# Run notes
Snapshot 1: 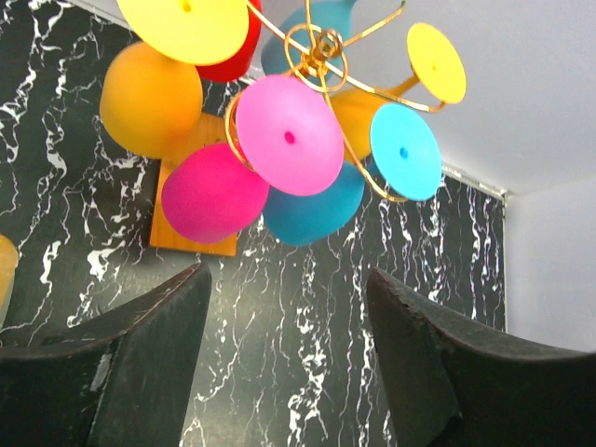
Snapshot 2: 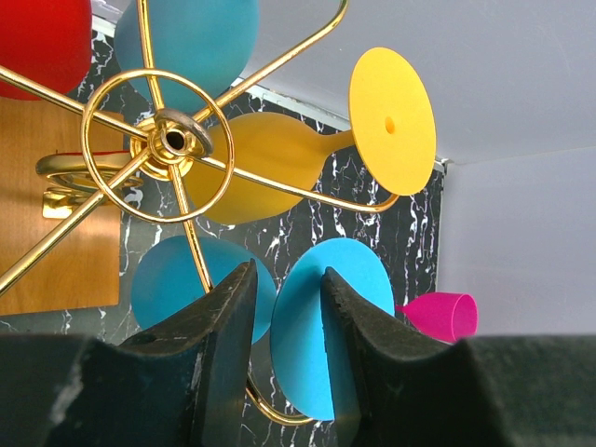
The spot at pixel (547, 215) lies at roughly 0.716 meters from the camera.
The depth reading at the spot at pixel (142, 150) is 0.132 meters.
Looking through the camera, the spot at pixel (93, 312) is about 0.400 meters away.
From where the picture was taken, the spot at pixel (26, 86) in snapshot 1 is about 0.462 meters away.
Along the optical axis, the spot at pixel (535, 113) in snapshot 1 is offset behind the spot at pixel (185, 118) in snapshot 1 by 0.353 meters.
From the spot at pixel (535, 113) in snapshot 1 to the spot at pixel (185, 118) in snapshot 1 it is 0.648 meters.
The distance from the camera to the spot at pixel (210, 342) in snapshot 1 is 0.508 meters.
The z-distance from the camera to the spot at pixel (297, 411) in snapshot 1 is 0.548 meters.
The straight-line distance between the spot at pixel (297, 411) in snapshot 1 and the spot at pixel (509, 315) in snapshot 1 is 0.582 meters.
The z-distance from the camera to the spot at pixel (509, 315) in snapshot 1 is 0.839 meters.
